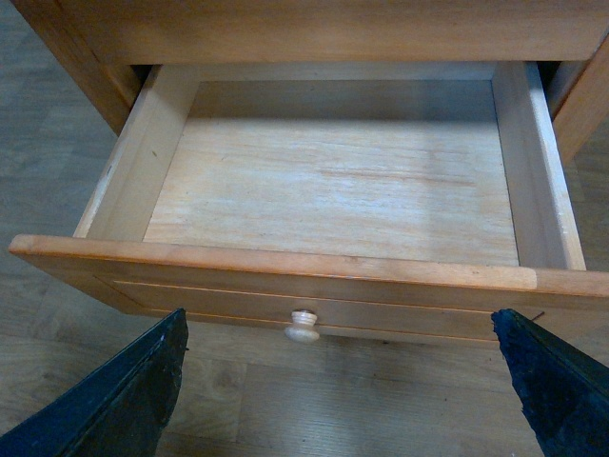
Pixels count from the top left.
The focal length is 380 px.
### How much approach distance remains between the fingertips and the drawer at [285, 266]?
Roughly 97 mm.

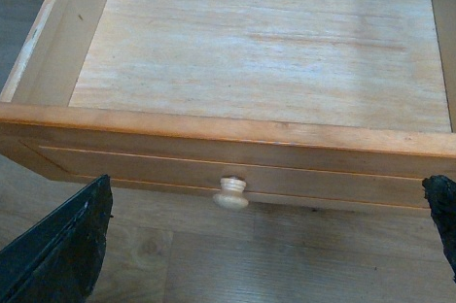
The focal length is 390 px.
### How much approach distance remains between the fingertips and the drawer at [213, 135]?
Roughly 97 mm.

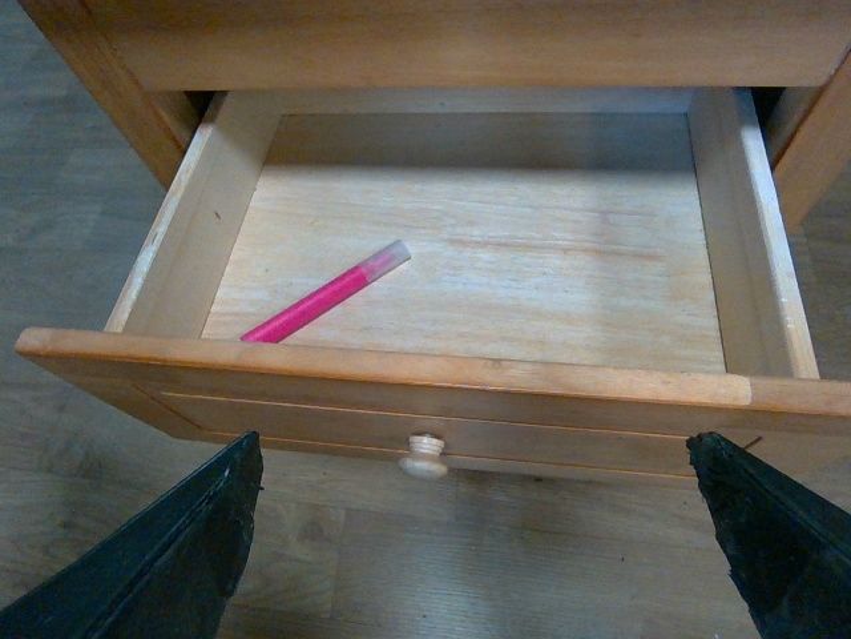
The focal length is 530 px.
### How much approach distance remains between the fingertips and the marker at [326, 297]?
Roughly 230 mm.

